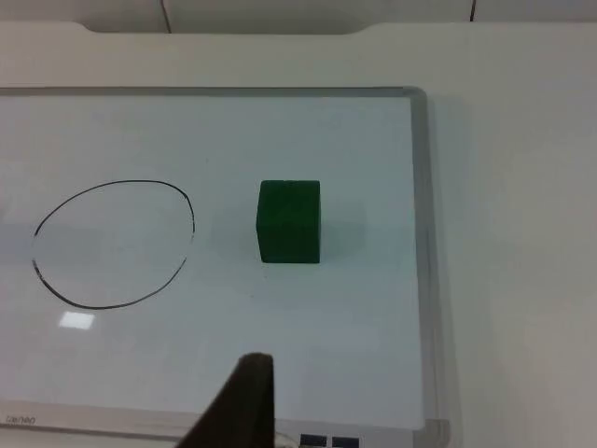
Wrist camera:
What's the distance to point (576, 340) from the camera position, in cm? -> Around 41.0 cm.
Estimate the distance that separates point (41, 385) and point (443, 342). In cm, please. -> 29.5 cm
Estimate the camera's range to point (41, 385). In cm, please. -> 41.9 cm.
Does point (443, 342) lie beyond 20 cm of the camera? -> Yes.
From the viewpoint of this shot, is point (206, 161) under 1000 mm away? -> Yes.
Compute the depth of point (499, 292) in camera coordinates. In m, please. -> Approximately 0.441 m.
